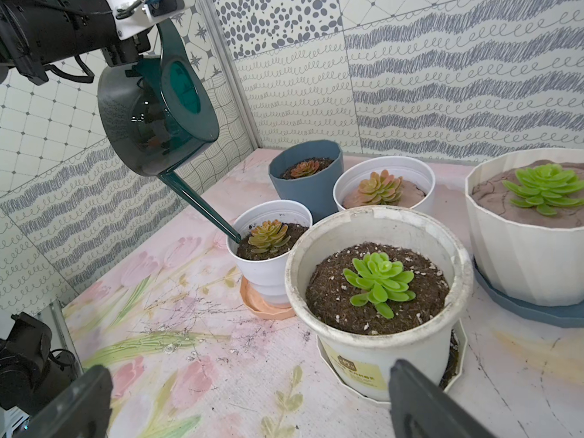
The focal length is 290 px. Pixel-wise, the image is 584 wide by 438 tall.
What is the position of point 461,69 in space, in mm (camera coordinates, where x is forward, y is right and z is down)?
(561, 291, -245)

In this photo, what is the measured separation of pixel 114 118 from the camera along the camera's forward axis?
1.216 feet

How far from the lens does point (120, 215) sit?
2.377 ft

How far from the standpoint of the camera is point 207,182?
3.009 feet

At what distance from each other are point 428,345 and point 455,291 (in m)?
0.047

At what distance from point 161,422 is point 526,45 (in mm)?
733

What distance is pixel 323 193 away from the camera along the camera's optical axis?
518 mm

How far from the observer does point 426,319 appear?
0.291 metres

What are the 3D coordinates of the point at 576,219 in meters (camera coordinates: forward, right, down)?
(0.332, 0.270, 0.000)

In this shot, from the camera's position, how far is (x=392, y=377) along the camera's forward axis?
99 millimetres

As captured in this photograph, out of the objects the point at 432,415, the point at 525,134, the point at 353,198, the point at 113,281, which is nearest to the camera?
the point at 432,415

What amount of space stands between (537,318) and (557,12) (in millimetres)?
389

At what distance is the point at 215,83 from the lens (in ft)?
2.858

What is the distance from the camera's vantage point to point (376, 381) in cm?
30.4

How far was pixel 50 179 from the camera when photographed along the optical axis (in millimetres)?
588

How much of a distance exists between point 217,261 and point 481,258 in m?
0.433

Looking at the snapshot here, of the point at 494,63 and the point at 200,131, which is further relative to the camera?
the point at 494,63

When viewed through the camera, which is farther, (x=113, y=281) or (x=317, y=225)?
(x=113, y=281)

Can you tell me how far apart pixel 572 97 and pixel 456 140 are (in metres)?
0.163

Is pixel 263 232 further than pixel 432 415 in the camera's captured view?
Yes

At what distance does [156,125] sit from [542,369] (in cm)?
49.5

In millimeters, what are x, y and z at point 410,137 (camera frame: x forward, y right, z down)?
(690, 254, -169)

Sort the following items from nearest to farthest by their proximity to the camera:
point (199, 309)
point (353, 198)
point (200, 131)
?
point (200, 131) < point (353, 198) < point (199, 309)
